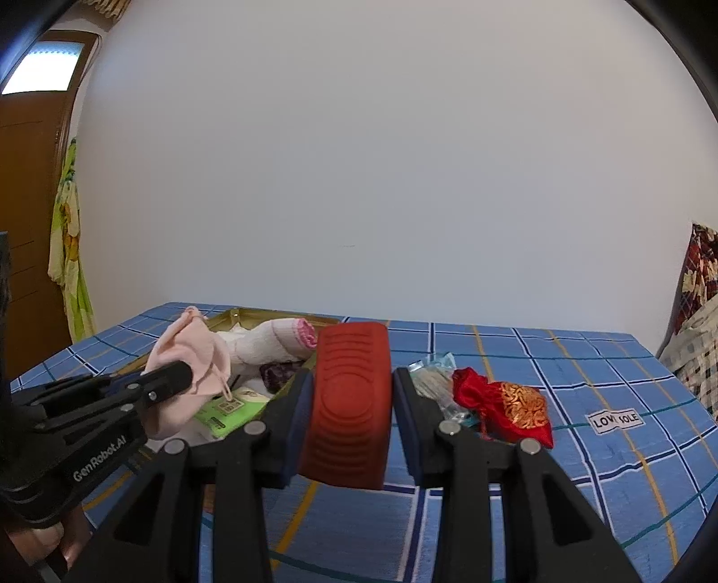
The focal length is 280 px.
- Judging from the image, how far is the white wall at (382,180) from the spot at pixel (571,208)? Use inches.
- about 13.9 in
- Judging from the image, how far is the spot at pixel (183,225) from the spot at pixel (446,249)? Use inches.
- about 21.3 in
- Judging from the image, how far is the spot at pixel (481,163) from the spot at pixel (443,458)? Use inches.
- about 18.5 in
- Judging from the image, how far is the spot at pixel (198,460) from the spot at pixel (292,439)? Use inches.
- about 1.2 in
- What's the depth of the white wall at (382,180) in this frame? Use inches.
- about 17.3 in
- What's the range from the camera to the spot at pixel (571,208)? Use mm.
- about 357 mm
